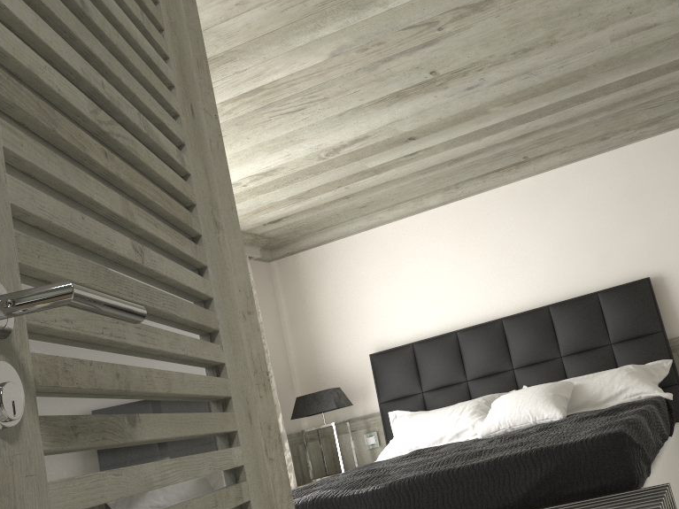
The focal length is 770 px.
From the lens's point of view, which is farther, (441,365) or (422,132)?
(441,365)

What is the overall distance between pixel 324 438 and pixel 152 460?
229 inches

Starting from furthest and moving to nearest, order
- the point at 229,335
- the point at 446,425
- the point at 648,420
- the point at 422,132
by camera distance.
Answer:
the point at 446,425, the point at 422,132, the point at 648,420, the point at 229,335

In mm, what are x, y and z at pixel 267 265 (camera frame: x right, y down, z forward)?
(-637, 96, 7241)

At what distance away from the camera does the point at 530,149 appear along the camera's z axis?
229 inches

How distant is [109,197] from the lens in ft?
3.84

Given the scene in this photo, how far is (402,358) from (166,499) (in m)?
5.34

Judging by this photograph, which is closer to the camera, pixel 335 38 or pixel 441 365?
pixel 335 38

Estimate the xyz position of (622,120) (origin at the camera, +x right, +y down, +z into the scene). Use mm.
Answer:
(2116, -1007, 5562)

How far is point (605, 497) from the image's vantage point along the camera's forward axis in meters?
2.90

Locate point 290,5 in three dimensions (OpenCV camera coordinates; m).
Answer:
(-0.20, -1.04, 3.30)

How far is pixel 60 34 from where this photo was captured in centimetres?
119

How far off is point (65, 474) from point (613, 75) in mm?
4483

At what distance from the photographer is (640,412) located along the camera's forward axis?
3.74 metres

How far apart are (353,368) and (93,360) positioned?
19.2ft

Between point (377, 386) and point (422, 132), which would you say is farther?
point (377, 386)

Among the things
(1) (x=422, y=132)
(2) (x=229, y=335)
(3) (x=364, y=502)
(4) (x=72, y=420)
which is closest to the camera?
(4) (x=72, y=420)

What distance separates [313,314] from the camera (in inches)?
276

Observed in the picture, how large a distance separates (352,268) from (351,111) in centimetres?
257

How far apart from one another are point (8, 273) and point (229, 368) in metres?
0.77

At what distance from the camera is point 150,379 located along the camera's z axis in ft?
3.79

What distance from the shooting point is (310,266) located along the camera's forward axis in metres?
7.07

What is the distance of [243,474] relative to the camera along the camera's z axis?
59.6 inches
